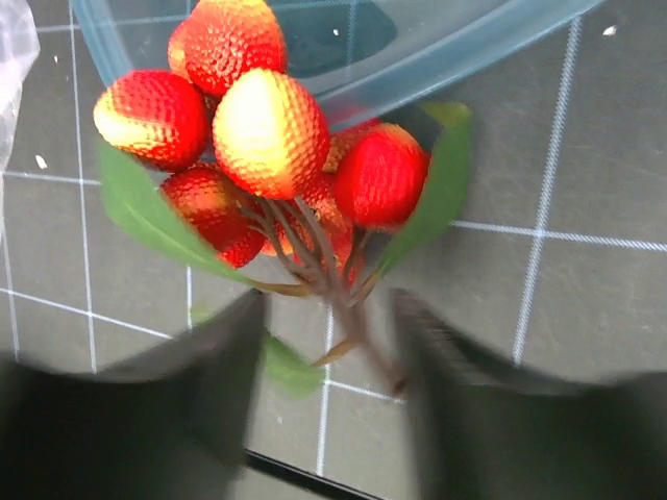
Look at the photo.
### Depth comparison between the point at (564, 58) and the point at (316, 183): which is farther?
Between the point at (564, 58) and the point at (316, 183), the one lying at greater depth is the point at (564, 58).

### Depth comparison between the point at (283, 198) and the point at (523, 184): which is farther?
Between the point at (283, 198) and the point at (523, 184), the one lying at greater depth is the point at (523, 184).

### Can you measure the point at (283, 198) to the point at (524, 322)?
In the real scene, the point at (283, 198) and the point at (524, 322) are separated by 5.7 inches, point to point.

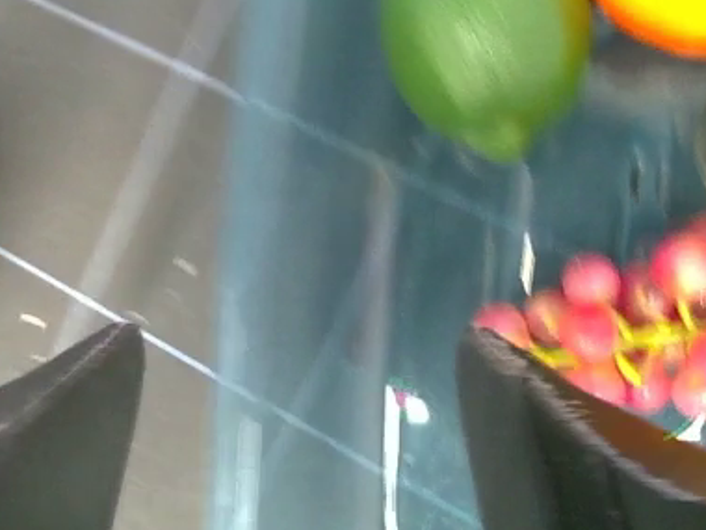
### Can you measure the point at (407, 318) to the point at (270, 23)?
In the real scene, the point at (407, 318) and the point at (270, 23) are separated by 5.2 inches, point to point.

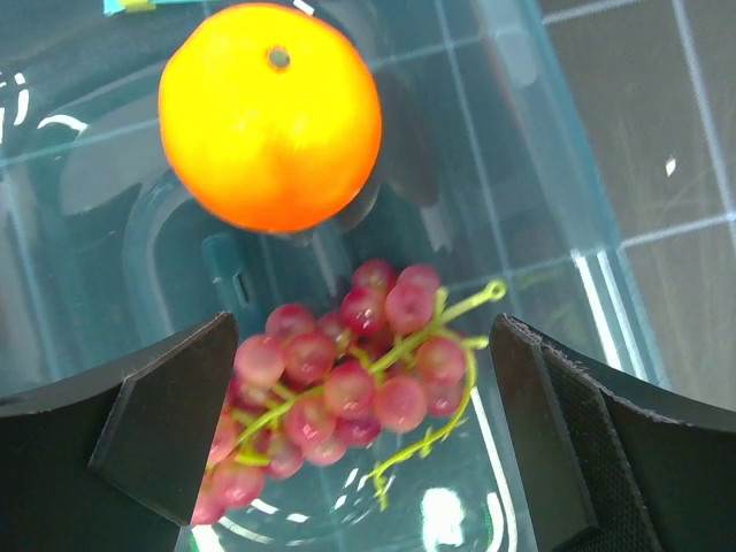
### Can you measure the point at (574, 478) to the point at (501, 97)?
In the real scene, the point at (574, 478) and the point at (501, 97) are separated by 6.6 inches, point to point.

